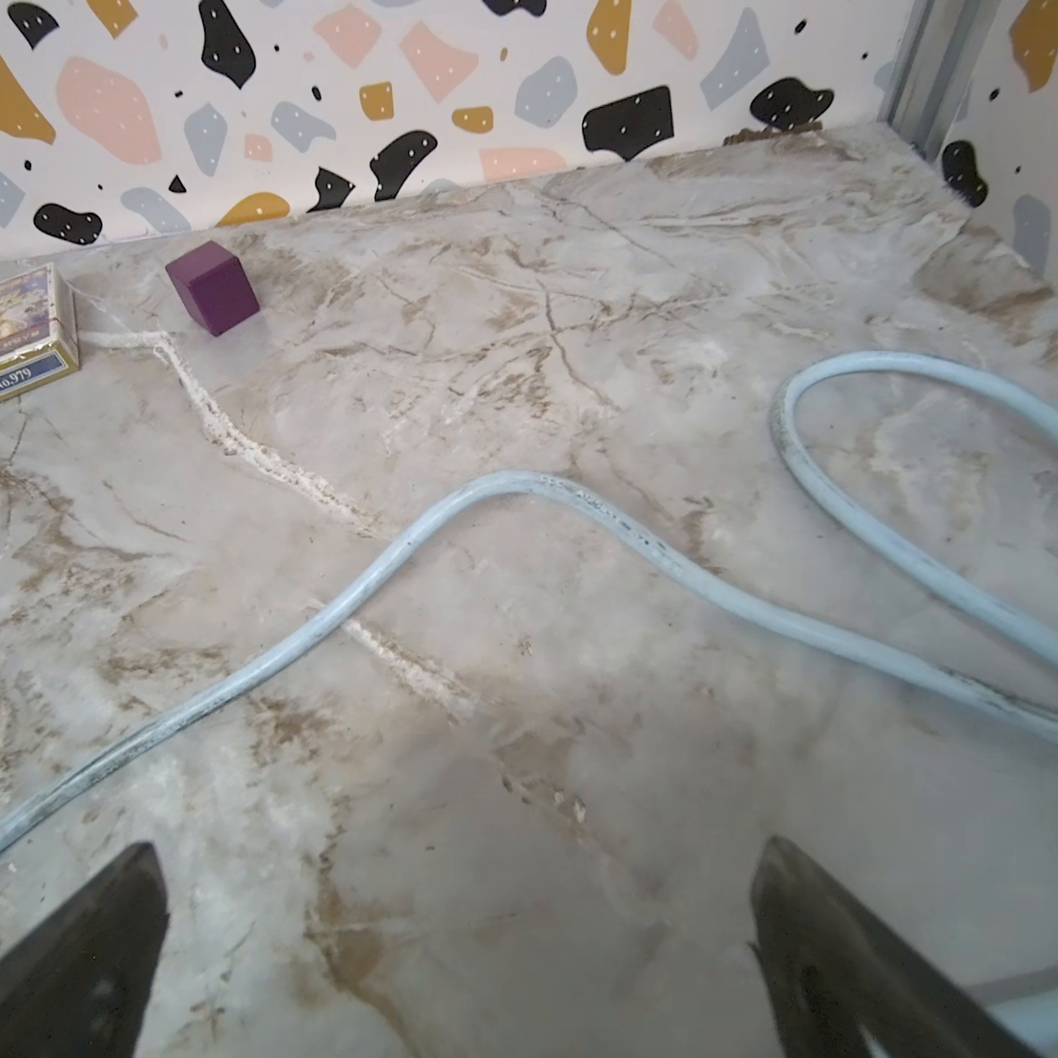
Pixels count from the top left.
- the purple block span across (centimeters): 3
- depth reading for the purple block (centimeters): 30
